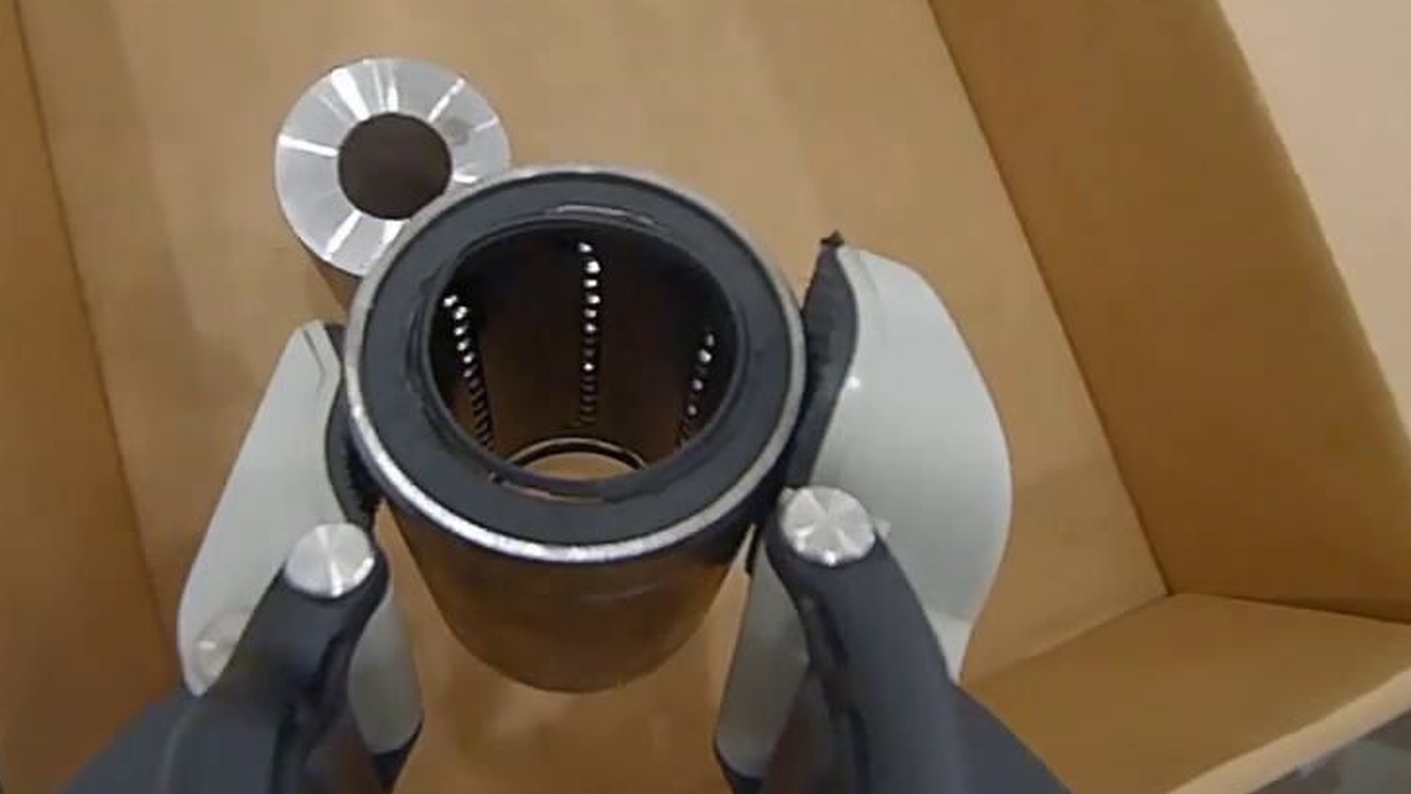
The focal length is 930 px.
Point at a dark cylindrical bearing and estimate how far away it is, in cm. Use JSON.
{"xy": [567, 575], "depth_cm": 9.6}
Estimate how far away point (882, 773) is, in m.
0.07
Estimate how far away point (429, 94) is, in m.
0.15
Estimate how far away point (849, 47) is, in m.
0.21
